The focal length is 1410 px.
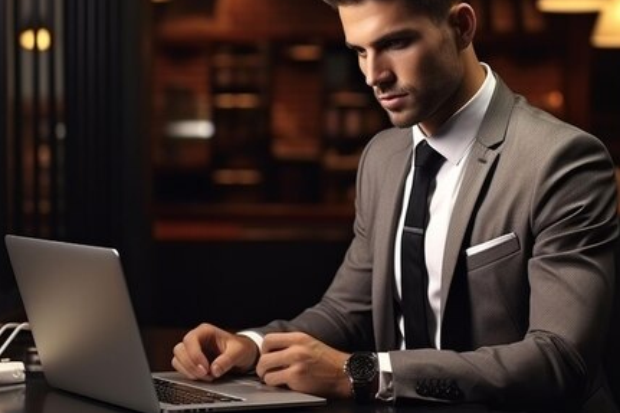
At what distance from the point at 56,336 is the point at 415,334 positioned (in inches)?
25.0

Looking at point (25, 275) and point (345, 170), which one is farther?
point (345, 170)

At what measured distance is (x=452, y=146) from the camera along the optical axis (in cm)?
249

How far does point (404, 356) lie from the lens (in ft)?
6.95

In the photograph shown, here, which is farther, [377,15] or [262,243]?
[262,243]

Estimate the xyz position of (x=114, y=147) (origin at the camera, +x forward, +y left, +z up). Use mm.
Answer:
(5462, 760, 229)

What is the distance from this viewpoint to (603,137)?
11.8 metres

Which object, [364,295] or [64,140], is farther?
[64,140]

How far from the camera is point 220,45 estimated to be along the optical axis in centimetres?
1270

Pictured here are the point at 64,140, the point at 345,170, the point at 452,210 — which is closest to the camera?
the point at 452,210

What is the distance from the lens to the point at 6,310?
366cm

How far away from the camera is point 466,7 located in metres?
2.43

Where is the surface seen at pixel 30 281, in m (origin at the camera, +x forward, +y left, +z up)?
(2.25, 0.45, -0.12)

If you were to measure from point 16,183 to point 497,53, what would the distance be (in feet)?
28.9

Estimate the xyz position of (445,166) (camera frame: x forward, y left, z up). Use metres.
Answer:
(2.51, -0.24, 0.07)

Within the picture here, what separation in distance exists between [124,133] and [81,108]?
740mm

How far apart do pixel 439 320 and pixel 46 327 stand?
67cm

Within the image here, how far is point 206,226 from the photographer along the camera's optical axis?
36.2ft

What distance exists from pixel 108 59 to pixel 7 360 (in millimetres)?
3077

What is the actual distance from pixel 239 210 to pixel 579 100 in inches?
118

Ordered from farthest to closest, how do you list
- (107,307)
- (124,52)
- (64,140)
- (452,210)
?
(124,52) → (64,140) → (452,210) → (107,307)

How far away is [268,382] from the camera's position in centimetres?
215

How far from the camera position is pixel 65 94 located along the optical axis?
4735 millimetres
